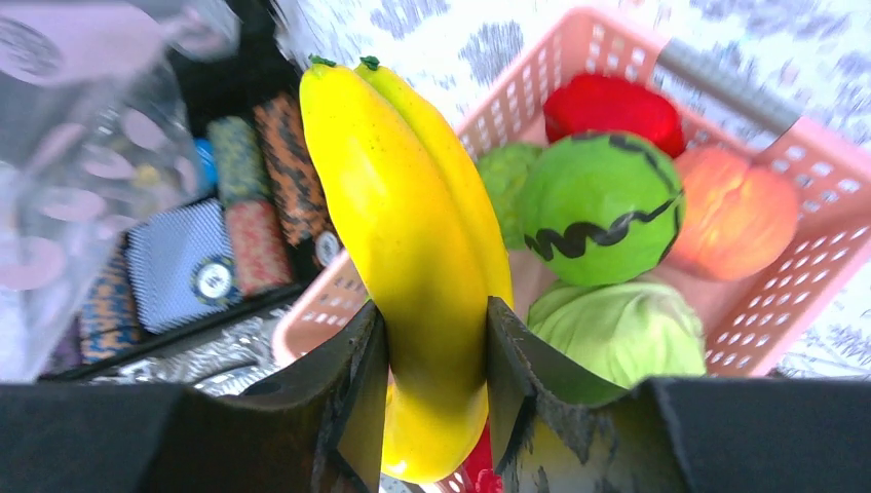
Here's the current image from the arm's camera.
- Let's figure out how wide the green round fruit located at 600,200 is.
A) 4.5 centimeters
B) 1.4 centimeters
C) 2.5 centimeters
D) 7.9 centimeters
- D)
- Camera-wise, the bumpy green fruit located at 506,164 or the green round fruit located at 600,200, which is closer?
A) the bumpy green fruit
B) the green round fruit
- B)
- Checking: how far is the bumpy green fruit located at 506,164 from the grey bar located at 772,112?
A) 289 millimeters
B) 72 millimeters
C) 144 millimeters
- C)
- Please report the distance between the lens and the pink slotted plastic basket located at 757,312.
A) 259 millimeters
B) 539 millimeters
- A)
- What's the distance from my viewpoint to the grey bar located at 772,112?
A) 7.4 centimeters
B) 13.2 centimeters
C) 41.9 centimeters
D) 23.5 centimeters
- D)
